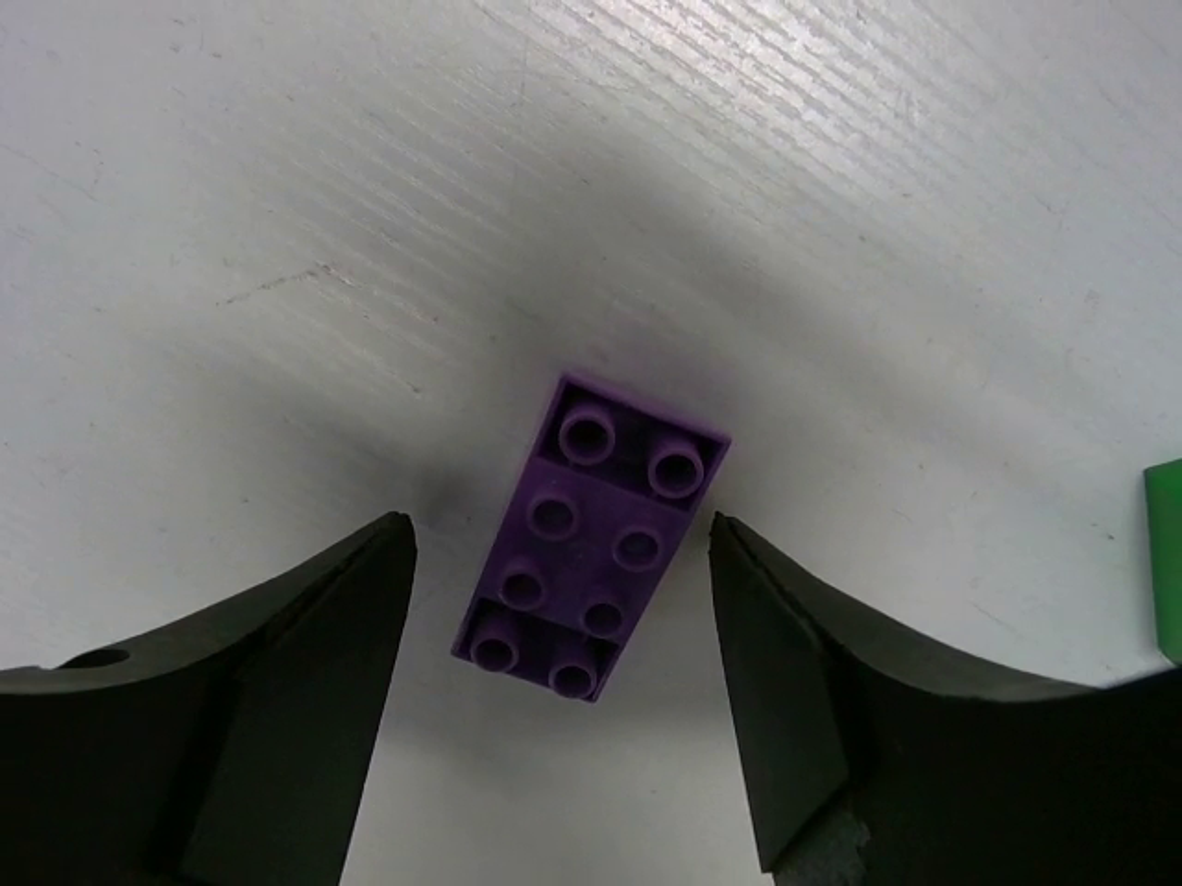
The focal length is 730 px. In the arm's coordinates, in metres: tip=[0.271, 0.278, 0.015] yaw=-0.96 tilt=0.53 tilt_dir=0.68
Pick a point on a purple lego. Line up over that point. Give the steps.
Purple lego: at (617, 475)
Going straight down, the gripper lands at: (560, 534)
Gap right in the image ≈ 0.011 m
Gap up in the image ≈ 0.019 m
Image right, in the arm's axes = (cos(yaw), sin(yaw)) = (cos(-0.96), sin(-0.96)) = (0.574, -0.819)
Image up, in the arm's axes = (-sin(yaw), cos(yaw)) = (0.819, 0.574)
Move = gap right × image right + gap up × image up = 0.011 × (0.574, -0.819) + 0.019 × (0.819, 0.574) = (0.022, 0.002) m
Goal = tip + move = (0.271, 0.278) + (0.022, 0.002) = (0.293, 0.280) m
Length of the move = √(0.022² + 0.002²) = 0.022 m
Lined up already (within 0.02 m)? 0.022 ≥ 0.02, so no
